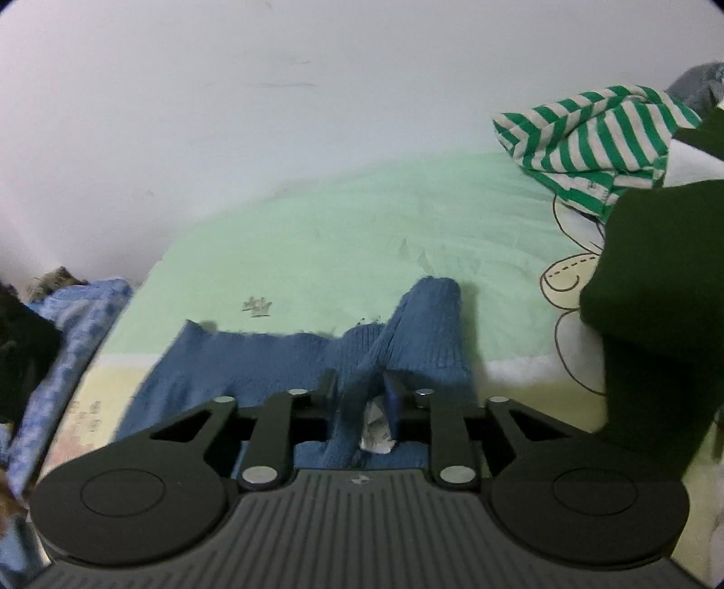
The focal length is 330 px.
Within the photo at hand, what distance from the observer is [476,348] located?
0.581 ft

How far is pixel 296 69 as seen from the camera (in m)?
0.270

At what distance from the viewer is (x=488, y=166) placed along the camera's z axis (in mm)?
282

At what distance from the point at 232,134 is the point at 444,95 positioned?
236 millimetres

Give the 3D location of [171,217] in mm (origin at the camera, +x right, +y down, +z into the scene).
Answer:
(-297, -118, 456)

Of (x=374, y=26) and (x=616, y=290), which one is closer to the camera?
(x=616, y=290)

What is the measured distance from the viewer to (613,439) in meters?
0.110

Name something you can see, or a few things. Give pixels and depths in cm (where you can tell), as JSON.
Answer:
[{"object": "bed sheet", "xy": [340, 236], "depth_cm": 29.0}, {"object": "dark green garment", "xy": [655, 281]}, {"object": "green-and-white striped garment", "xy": [597, 140], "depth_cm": 17.1}]

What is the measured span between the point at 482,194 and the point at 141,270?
63.8cm

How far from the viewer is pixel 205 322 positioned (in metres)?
0.277

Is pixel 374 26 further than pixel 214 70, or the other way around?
pixel 214 70

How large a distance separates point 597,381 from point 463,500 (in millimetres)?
133

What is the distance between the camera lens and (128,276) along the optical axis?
0.606 meters

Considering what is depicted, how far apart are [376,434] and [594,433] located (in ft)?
0.336

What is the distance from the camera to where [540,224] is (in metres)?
0.220

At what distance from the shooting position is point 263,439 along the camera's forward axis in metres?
0.069

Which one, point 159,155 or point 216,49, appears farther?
point 159,155

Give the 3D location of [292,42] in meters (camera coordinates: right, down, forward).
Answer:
(-0.065, -0.236, 0.249)
